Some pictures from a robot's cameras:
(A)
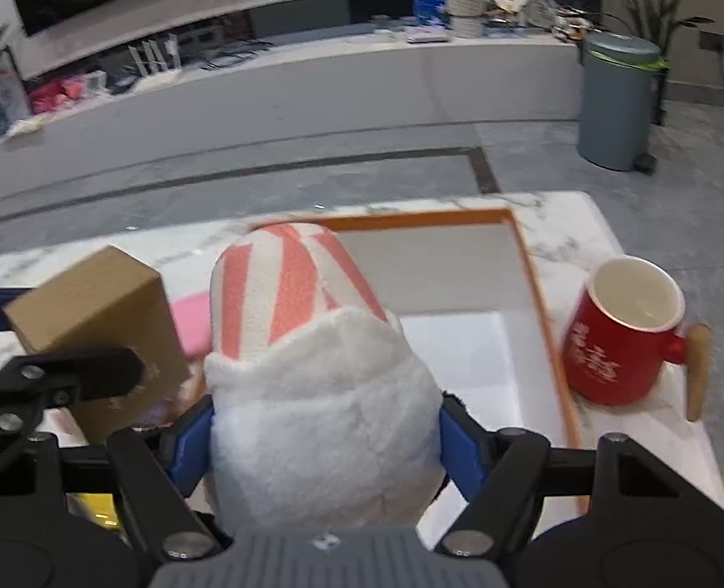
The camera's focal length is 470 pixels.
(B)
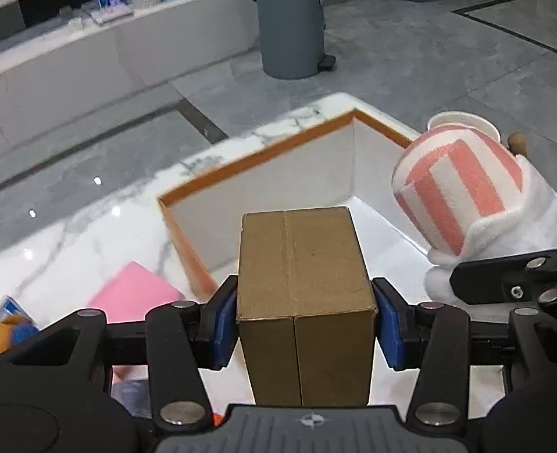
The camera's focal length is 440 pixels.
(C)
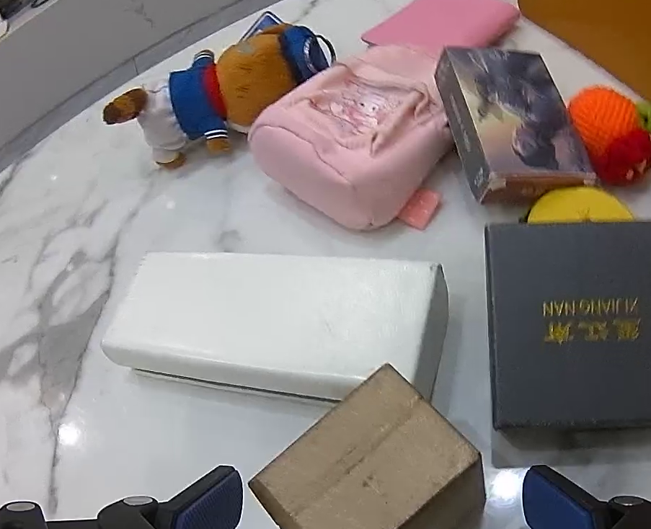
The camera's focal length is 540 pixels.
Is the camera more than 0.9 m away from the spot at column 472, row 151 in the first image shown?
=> Yep
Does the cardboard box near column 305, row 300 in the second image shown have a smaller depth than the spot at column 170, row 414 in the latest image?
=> Yep
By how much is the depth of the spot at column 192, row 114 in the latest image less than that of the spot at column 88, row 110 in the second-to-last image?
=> 1.20 m
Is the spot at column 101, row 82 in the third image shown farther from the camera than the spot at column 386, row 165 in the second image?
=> Yep
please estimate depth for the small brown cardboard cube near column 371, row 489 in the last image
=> Roughly 0.14 m
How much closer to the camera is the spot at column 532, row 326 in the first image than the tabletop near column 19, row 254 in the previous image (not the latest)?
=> 0.16 m
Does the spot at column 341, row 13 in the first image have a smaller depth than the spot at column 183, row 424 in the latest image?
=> Nope
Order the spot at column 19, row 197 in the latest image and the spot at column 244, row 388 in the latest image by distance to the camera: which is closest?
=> The spot at column 244, row 388 in the latest image
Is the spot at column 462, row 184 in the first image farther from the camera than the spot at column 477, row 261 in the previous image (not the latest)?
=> Yep
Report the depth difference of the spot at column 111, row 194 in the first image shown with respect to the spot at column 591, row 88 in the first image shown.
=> Roughly 0.42 m
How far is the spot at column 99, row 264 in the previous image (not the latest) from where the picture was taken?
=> Roughly 0.45 m
